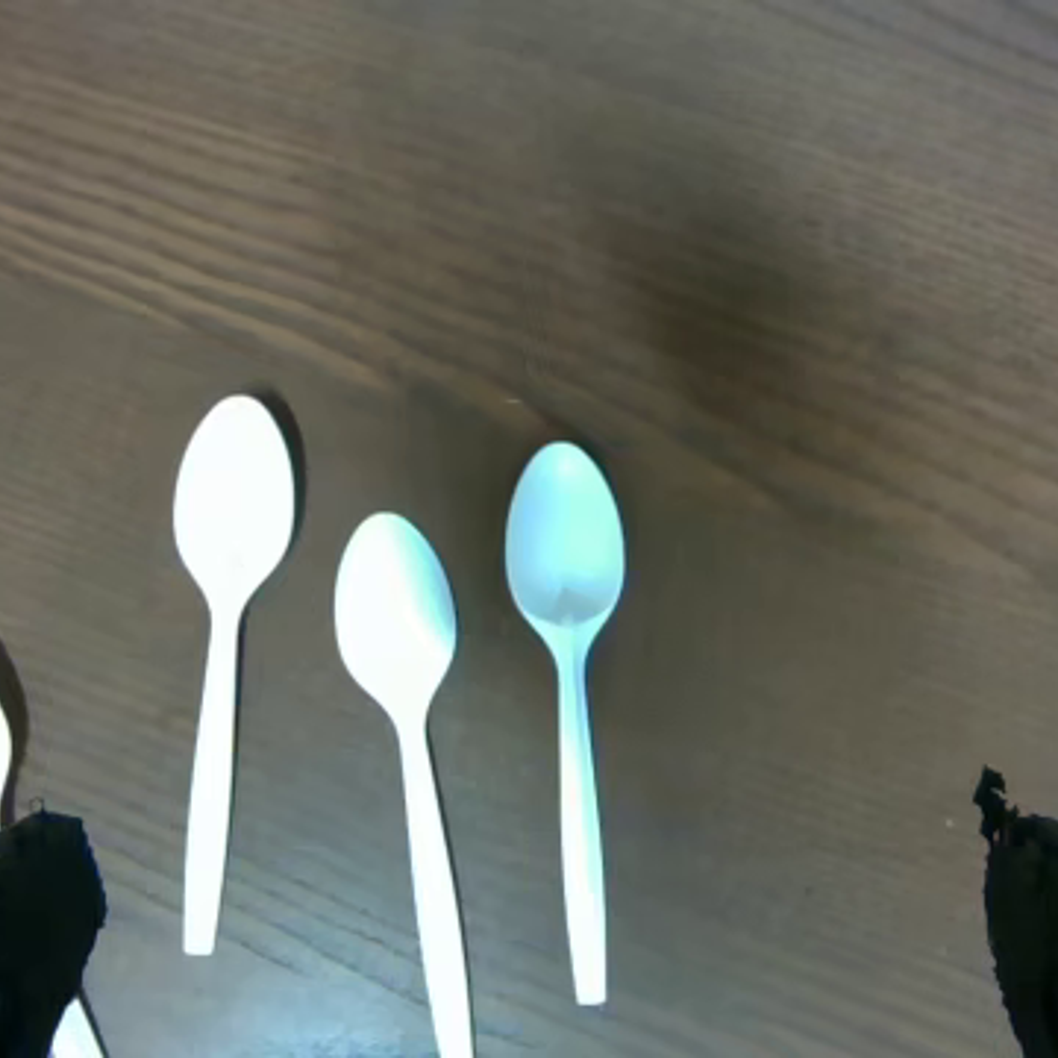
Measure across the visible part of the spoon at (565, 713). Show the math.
Real size ≈ 14.4 cm
Opposite edges: (565, 442), (565, 915)
Size in pixels = 915 - 442 = 473 px
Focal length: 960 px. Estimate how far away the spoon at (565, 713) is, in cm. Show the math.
Distance = focal length * real size / size in pixels = 960 * 14.4 / 473 = 29.2 cm
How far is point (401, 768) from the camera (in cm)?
29.3
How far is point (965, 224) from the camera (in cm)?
34.7
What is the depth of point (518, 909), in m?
0.285
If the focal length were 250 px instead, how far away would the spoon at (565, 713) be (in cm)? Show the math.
Distance = focal length * real size / size in pixels = 250 * 14.4 / 473 = 7.6 cm
